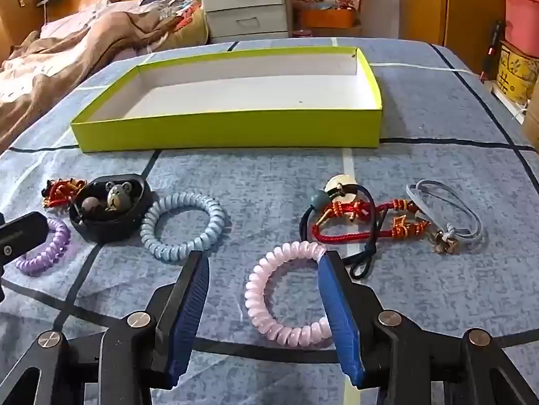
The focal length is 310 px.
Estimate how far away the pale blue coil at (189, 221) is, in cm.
18.5
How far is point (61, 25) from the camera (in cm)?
155.3
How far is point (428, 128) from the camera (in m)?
0.23
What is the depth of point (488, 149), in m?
0.20
